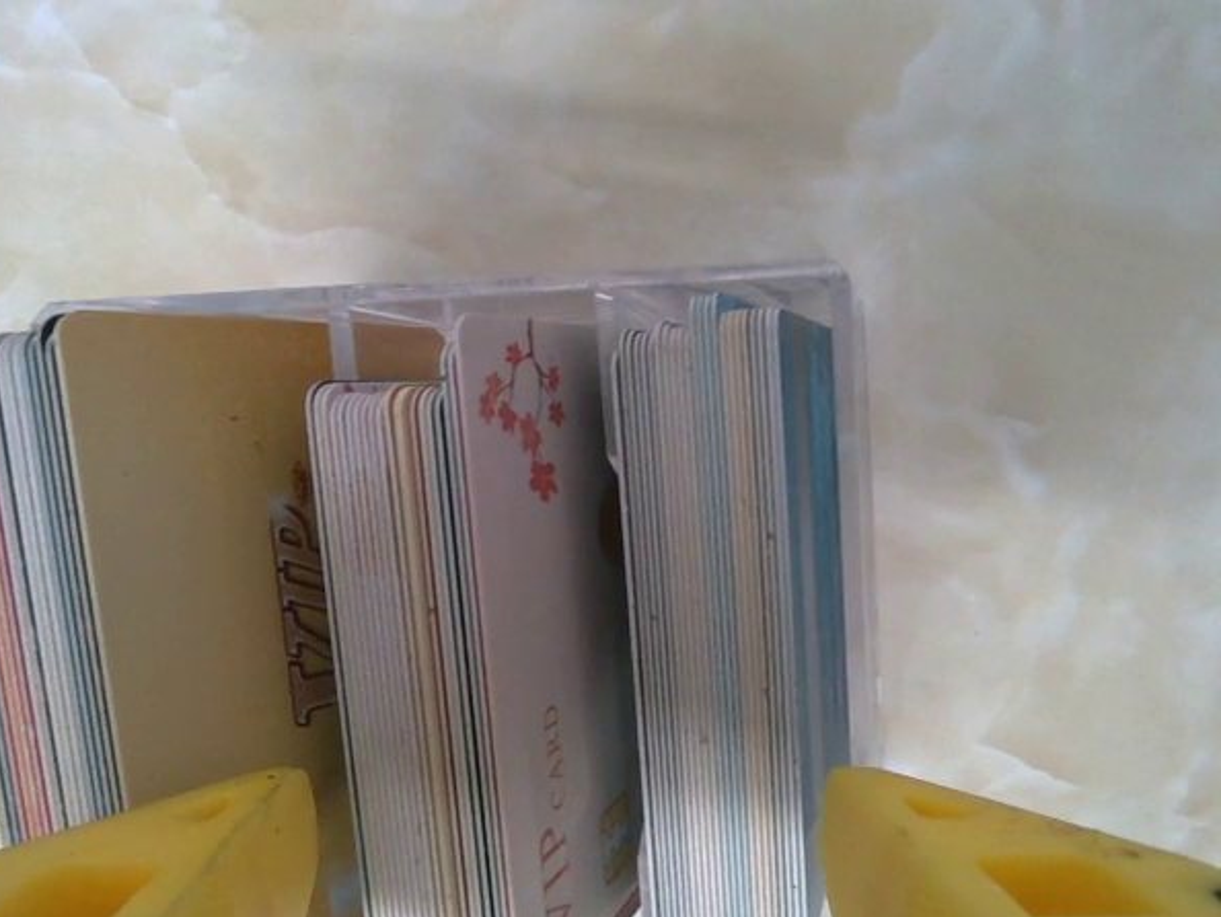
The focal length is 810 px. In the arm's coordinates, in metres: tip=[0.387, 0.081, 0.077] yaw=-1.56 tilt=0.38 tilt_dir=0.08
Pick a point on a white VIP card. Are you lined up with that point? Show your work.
White VIP card: at (543, 617)
Where the gripper would land: (569, 797)
Gap right in the picture ≈ -0.003 m
Gap up in the picture ≈ 0.021 m
Picture right, in the arm's axes = (cos(yaw), sin(yaw)) = (cos(-1.56), sin(-1.56)) = (0.011, -1.000)
Picture up, in the arm's axes = (-sin(yaw), cos(yaw)) = (1.000, 0.011)
Move = gap right × picture right + gap up × picture up = -0.003 × (0.011, -1.000) + 0.021 × (1.000, 0.011) = (0.021, 0.003) m
New position = tip + move = (0.387, 0.081) + (0.021, 0.003) = (0.408, 0.084) m
Distance to move = √(0.021² + 0.003²) = 0.021 m
Lined up (within 0.02 m)? 0.021 ≥ 0.02, so no
